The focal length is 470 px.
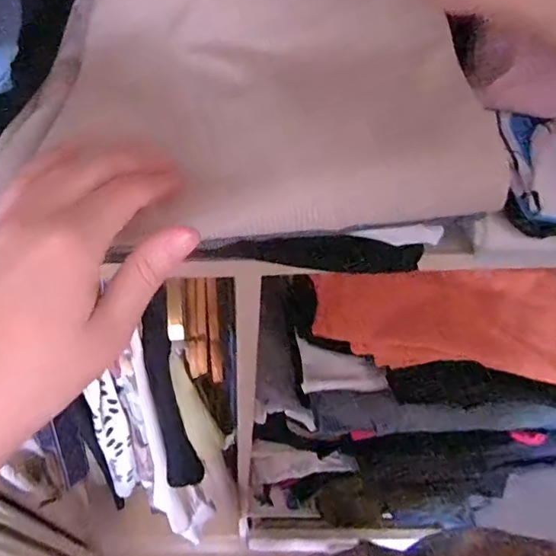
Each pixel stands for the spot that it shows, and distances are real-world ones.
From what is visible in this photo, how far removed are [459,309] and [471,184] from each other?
33.1 cm

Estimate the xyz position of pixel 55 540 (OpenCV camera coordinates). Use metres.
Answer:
(-0.561, 0.616, 1.258)

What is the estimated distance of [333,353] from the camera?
2.001 ft

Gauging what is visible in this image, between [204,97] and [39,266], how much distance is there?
0.156 metres

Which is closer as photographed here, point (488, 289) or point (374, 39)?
point (374, 39)

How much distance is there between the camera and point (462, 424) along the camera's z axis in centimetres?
63.5

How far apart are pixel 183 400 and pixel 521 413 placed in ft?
1.263

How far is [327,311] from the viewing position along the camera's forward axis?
1.968 feet

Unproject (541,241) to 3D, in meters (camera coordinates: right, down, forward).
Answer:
(0.158, -0.030, 0.326)

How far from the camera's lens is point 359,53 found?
0.872 ft

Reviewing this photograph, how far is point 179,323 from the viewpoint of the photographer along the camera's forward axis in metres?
0.541

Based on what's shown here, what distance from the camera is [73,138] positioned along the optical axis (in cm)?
27.0

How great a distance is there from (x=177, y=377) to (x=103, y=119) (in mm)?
402

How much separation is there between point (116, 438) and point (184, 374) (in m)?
0.284

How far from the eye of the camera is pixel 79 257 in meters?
0.191

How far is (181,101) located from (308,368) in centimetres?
40.2

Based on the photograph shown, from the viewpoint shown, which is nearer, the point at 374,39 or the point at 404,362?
the point at 374,39

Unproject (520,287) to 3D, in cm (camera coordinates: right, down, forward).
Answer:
(24.9, -0.3, 57.1)

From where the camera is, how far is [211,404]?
69.9cm

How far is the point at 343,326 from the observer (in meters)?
0.590
